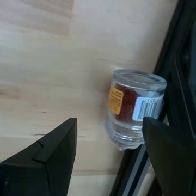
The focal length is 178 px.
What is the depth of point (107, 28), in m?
0.137
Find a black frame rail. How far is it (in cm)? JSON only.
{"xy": [191, 81], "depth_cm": 13.2}
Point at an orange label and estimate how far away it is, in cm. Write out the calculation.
Location: (115, 101)
Endpoints: (112, 112), (117, 89)
Size in pixels = √((117 − 112)² + (112 − 89)²) = 24 px
True size ≈ 1.9 cm
Distance = focal length × true size / size in pixels = 178 × 1.9 / 24 = 14.1 cm
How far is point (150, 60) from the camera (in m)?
0.157
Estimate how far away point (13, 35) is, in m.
0.122
